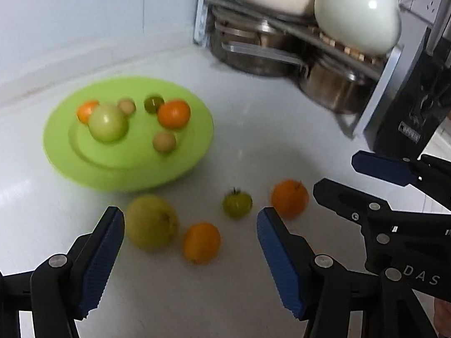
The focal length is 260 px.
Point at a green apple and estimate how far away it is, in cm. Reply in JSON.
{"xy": [107, 123], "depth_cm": 28.3}
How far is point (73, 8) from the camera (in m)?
0.351
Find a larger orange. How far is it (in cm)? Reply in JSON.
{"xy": [290, 198], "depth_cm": 23.9}
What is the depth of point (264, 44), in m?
0.422
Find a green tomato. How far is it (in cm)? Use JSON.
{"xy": [237, 204], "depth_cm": 23.8}
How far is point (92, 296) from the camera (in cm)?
7.0
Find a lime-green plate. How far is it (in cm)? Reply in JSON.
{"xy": [60, 150], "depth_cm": 27.3}
